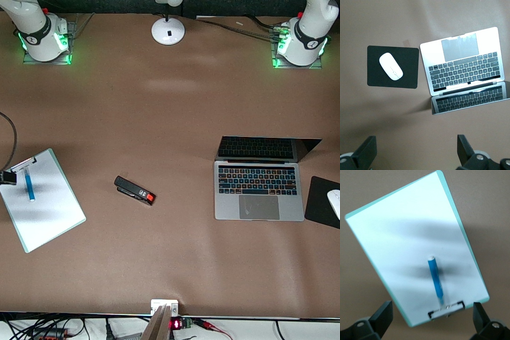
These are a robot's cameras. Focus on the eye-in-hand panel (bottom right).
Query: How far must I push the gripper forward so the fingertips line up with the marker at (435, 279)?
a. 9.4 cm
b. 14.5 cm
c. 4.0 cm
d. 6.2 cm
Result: b
